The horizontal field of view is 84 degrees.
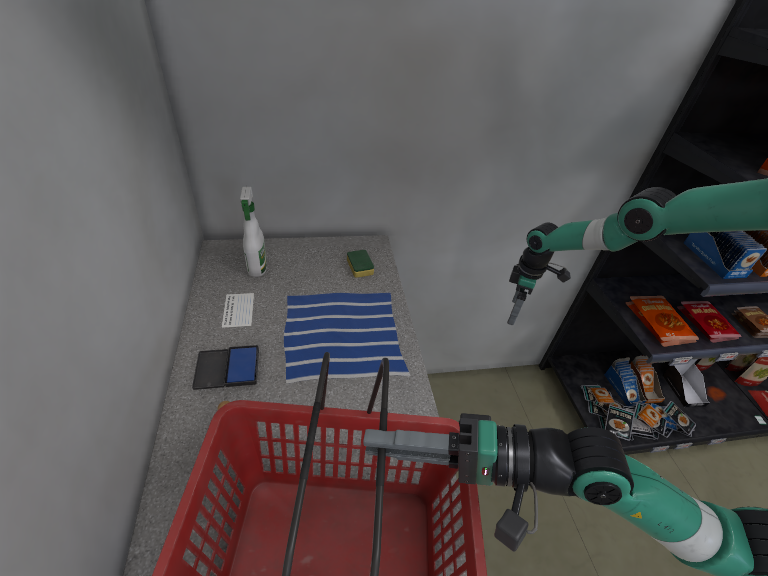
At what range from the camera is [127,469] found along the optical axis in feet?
2.512

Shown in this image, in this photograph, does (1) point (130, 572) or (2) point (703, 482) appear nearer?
(1) point (130, 572)

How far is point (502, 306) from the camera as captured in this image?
1923 millimetres

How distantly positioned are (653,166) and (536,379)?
3.867 ft

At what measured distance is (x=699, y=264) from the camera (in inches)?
54.16

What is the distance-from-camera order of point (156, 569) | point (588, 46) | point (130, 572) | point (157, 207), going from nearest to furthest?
point (156, 569)
point (130, 572)
point (157, 207)
point (588, 46)

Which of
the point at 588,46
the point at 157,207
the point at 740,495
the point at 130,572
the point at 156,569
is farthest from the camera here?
the point at 740,495

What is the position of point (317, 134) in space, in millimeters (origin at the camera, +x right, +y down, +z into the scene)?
(-195, -450, 1250)

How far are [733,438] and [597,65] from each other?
1.897m

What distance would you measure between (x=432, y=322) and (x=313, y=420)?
143.9cm

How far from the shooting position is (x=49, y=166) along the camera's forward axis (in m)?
0.575

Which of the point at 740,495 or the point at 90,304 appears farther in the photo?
the point at 740,495

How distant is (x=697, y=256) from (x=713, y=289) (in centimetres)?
15.6

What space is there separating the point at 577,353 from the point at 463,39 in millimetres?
1695

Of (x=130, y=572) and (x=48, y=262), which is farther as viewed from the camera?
(x=130, y=572)

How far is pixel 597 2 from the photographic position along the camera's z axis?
112.9cm

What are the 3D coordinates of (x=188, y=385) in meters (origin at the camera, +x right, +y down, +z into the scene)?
(-0.458, 0.228, 0.997)

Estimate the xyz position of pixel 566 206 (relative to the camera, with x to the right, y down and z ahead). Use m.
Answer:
(0.680, -0.304, 1.587)

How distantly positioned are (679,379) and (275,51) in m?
2.223

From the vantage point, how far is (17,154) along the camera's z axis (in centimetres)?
51.2

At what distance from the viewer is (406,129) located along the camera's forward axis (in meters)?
1.283

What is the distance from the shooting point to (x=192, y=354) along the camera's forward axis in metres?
1.062

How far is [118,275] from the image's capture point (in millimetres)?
769
